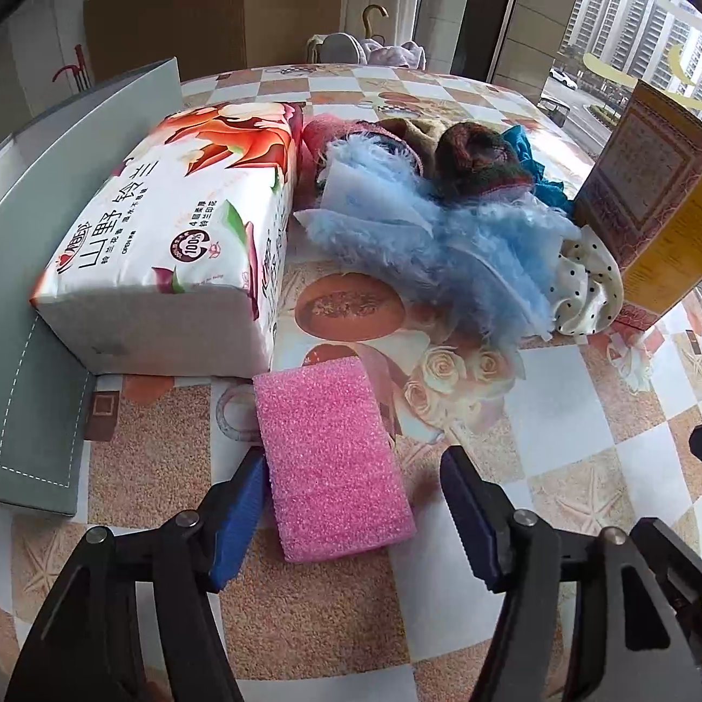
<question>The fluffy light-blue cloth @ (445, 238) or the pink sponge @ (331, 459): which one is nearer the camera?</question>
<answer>pink sponge</answer>
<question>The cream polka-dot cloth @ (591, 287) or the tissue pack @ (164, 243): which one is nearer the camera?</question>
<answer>tissue pack</answer>
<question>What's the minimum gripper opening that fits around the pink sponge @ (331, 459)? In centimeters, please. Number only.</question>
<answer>4.3</answer>
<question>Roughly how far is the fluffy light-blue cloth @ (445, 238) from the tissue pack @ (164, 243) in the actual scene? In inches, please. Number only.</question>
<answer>4.4</answer>
